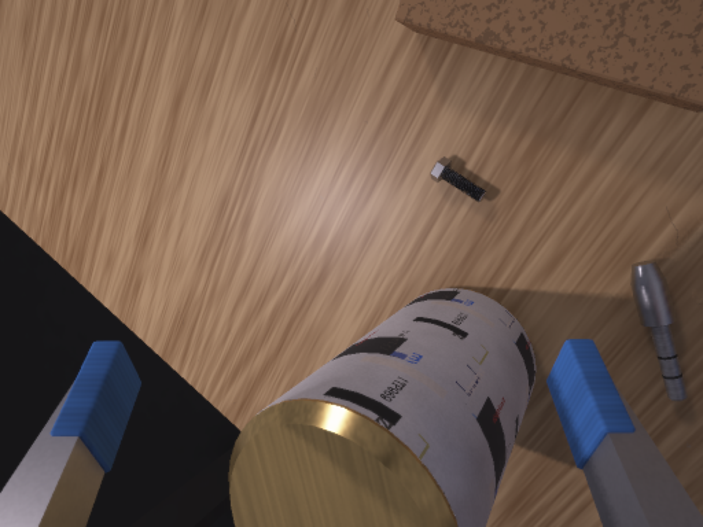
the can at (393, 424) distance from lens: 0.11 m
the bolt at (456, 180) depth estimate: 0.20 m
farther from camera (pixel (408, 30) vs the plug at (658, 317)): pixel (408, 30)
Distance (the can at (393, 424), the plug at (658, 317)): 0.12 m
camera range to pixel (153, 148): 0.29 m
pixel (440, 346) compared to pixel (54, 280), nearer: pixel (440, 346)
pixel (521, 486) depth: 0.22 m
